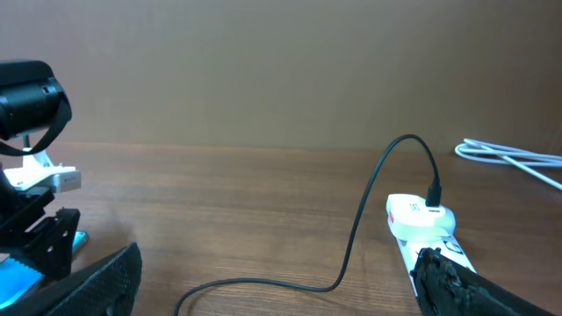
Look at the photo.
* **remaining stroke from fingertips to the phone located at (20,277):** 15 centimeters.
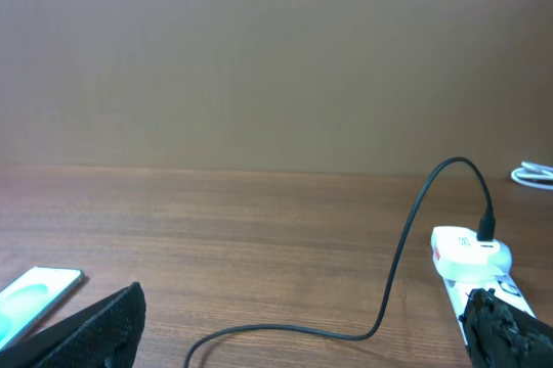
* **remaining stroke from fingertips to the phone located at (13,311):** 18 centimeters.
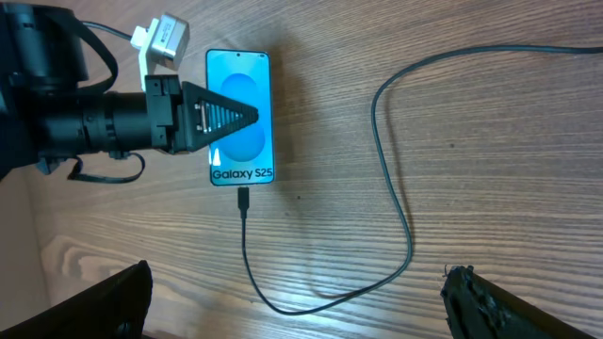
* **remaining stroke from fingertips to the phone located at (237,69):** 27 centimeters.
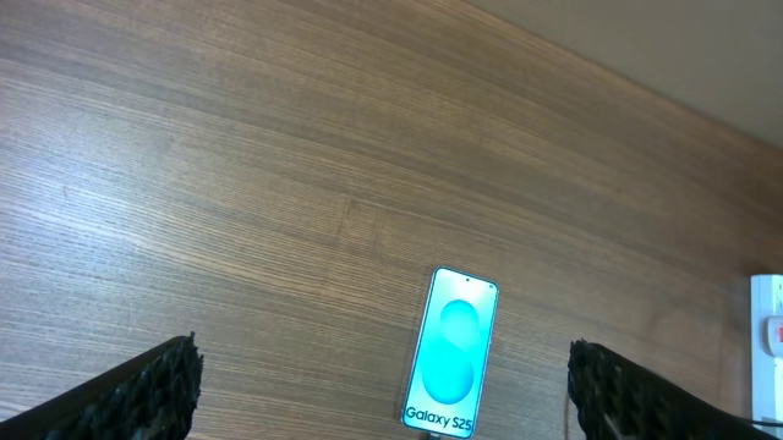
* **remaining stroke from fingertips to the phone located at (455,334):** 22 centimeters.
